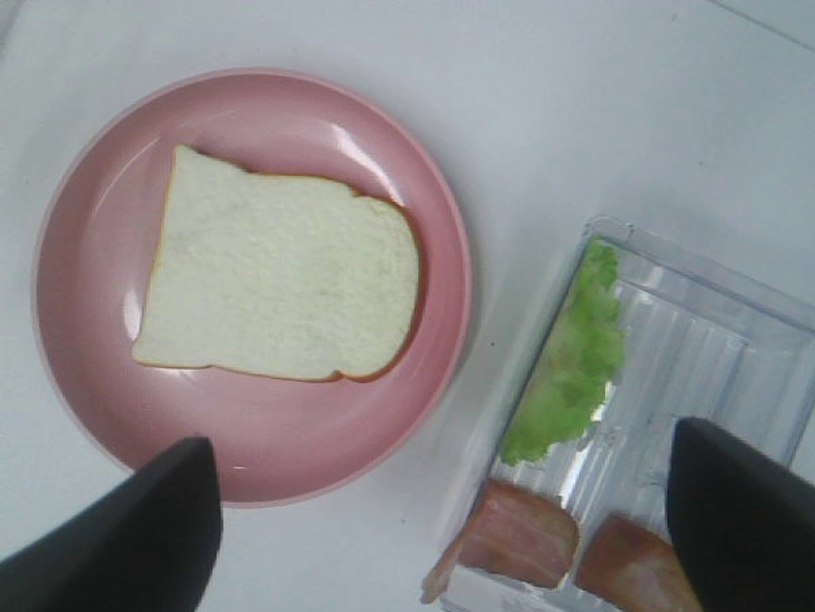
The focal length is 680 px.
<question>would 9.8 centimeters of forward travel leave the gripper short of the bread slice at x=284, y=276</question>
<answer>Yep</answer>
<question>Is the lettuce leaf at x=582, y=352 on the left or right of the gripper as seen in the photo? Use a full sentence.</question>
<answer>The lettuce leaf at x=582, y=352 lies to the gripper's right.</answer>
